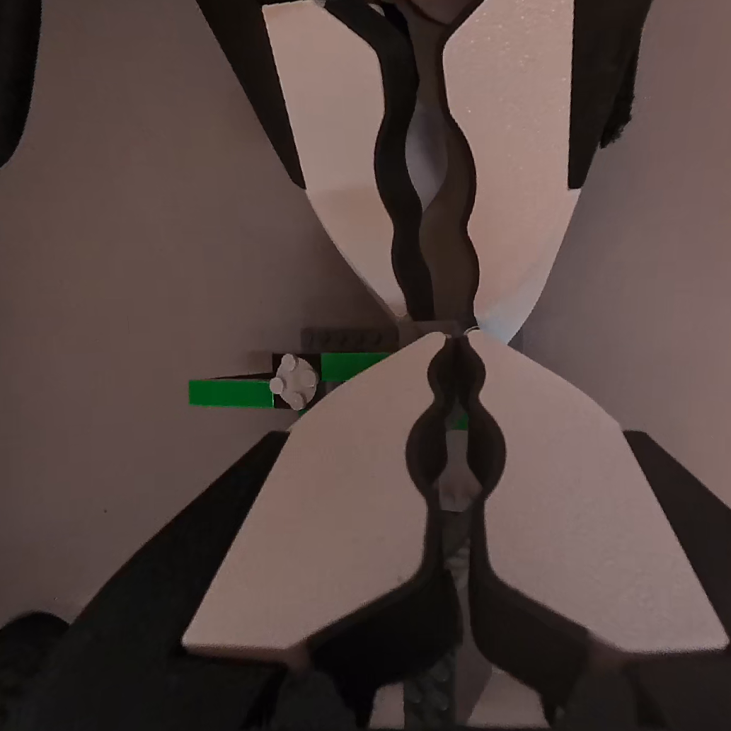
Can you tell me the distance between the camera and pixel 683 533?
7.1 cm

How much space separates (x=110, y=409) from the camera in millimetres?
318

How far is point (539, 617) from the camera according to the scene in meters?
0.064

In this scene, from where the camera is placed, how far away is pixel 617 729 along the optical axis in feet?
0.161

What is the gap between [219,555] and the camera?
0.255 ft

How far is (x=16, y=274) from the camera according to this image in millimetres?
345

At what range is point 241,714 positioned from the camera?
0.060 metres

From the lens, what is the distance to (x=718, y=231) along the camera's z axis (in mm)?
173
